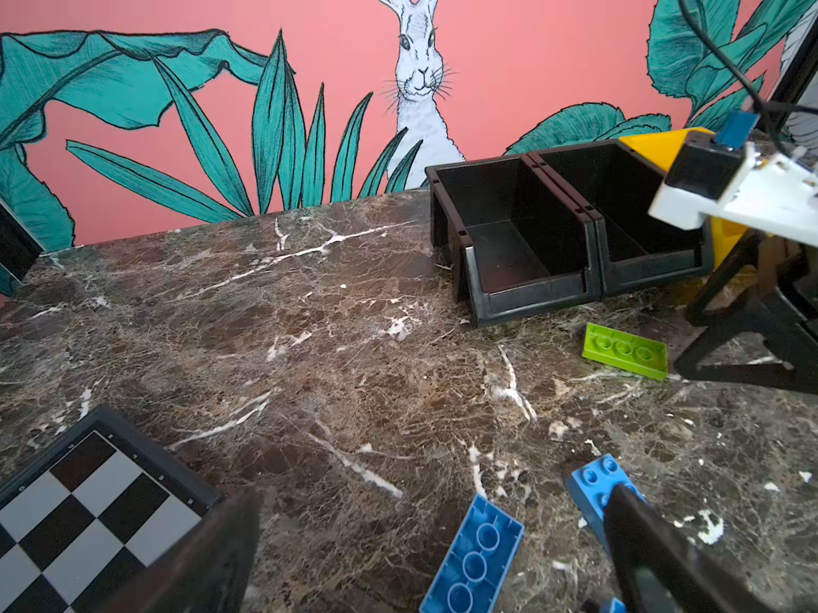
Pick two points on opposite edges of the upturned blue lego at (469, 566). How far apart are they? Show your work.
Actual size: about 3.3 cm
Edges: (446, 555), (502, 583)
Size in the image = sqrt((502 - 446)^2 + (583 - 555)^2) = 63 px
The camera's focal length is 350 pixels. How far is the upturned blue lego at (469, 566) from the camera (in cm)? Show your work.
Depth = focal length * actual size / size in the image = 350 * 3.3 / 63 = 18.3 cm
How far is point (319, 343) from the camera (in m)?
0.330
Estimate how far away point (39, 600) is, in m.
0.176
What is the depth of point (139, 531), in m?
0.196
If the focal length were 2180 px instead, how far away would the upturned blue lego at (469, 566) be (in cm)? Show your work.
Depth = focal length * actual size / size in the image = 2180 * 3.3 / 63 = 114.2 cm
